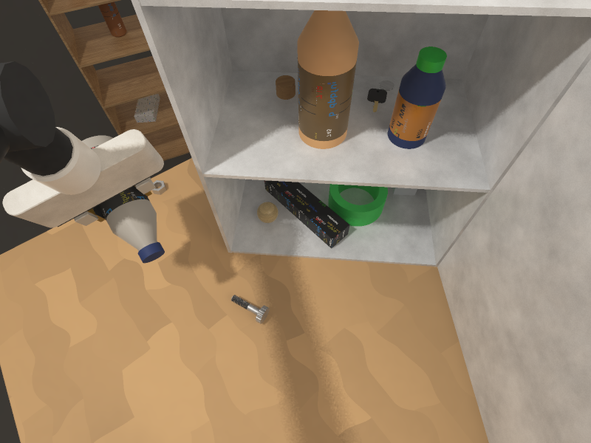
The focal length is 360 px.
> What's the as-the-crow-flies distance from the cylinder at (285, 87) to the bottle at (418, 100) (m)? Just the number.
0.199
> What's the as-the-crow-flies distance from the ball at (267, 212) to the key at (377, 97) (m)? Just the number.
0.268
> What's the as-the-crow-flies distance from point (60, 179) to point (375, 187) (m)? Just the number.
0.513
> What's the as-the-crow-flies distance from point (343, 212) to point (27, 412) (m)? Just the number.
0.577
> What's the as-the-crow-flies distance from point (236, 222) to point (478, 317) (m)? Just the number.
0.429
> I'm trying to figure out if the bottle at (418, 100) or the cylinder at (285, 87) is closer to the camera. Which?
bottle
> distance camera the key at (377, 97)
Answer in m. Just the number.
0.539
